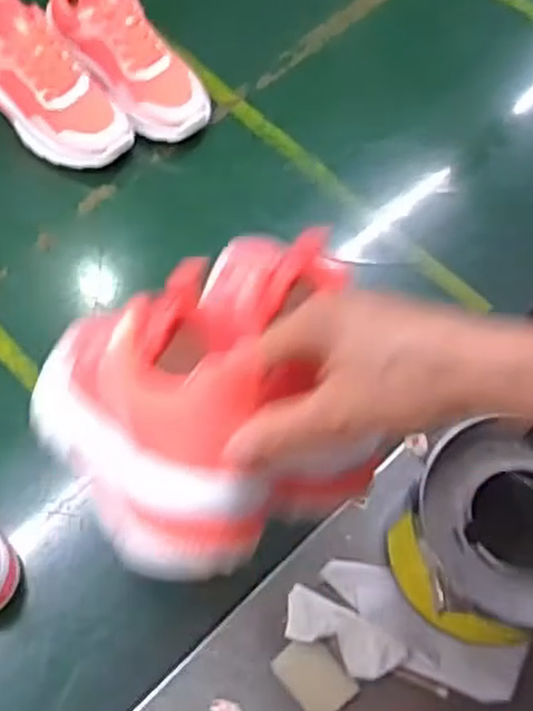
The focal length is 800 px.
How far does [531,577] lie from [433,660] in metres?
0.110

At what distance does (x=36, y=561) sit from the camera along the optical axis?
63.1 centimetres

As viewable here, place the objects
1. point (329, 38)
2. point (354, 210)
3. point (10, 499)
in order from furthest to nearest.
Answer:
point (329, 38), point (354, 210), point (10, 499)

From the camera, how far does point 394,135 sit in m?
0.926

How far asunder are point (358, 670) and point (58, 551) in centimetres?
25.0

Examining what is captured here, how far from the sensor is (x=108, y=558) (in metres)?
0.623

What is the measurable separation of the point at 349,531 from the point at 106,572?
0.636ft

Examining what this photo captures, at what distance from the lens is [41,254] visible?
747 millimetres

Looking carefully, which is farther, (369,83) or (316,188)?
(369,83)

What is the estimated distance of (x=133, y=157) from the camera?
0.806 meters

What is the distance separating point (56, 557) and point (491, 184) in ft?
2.118

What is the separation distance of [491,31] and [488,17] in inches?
0.63

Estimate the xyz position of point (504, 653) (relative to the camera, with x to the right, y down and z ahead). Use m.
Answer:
(0.165, 0.208, 0.566)

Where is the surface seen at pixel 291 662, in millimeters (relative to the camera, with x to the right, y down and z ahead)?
(18, 221, 573)

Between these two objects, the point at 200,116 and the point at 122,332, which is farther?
the point at 200,116

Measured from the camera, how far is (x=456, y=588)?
1.662ft

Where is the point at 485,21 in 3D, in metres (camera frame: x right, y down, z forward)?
(0.244, -0.374, 0.917)

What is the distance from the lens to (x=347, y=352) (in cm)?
33.0

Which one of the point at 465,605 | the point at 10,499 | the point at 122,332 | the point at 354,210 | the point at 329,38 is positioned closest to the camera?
the point at 122,332

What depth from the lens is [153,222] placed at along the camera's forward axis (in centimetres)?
76.8

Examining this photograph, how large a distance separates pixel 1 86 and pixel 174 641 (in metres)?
0.539

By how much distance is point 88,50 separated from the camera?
774 millimetres

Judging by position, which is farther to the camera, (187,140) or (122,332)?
(187,140)
